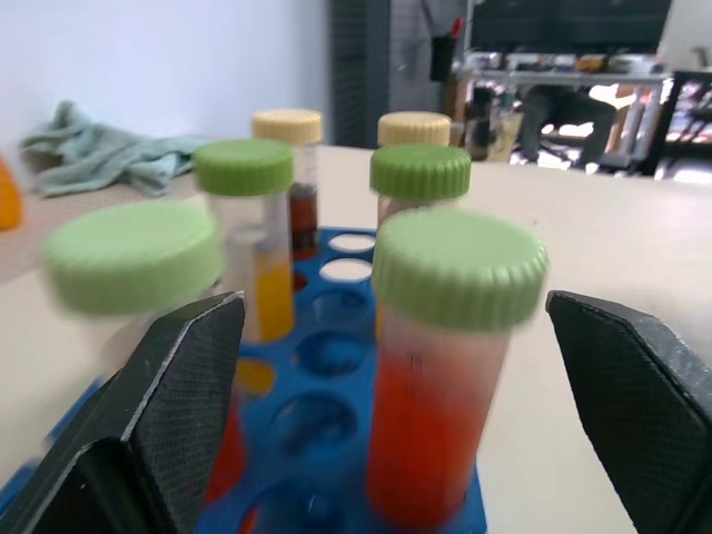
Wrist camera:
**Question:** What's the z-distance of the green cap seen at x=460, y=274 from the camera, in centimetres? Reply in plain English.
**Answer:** The green cap seen at x=460, y=274 appears at a camera distance of 8.0cm.

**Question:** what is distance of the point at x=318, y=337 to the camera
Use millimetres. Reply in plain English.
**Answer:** The camera is separated from the point at x=318, y=337 by 179mm.

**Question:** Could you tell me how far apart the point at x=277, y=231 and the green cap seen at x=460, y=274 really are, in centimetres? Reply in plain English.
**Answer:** The actual distance between the point at x=277, y=231 and the green cap seen at x=460, y=274 is close to 8.9cm.

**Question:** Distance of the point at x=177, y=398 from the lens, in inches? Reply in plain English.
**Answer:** From the viewpoint of this photo, the point at x=177, y=398 is 2.6in away.

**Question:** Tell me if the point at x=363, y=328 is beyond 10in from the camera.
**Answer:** No

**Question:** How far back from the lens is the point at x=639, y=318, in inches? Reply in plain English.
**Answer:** From the lens, the point at x=639, y=318 is about 3.0in away.

